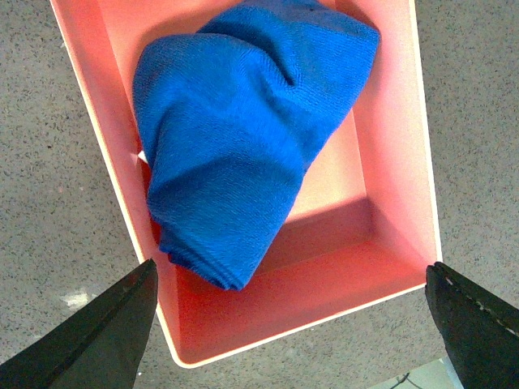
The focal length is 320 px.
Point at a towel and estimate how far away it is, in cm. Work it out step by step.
Location: (244, 138)
Endpoints: (137, 65), (308, 166)
Size in the image = √((308 - 137)² + (166 - 65)²) = 199 px
Actual size ≈ 16.6 cm
Depth = focal length × actual size / size in the image = 320 × 16.6 / 199 = 26.7 cm
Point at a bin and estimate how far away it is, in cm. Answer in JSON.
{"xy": [397, 244], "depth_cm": 32.1}
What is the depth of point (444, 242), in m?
0.41
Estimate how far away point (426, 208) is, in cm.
27.2
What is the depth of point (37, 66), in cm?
28.3
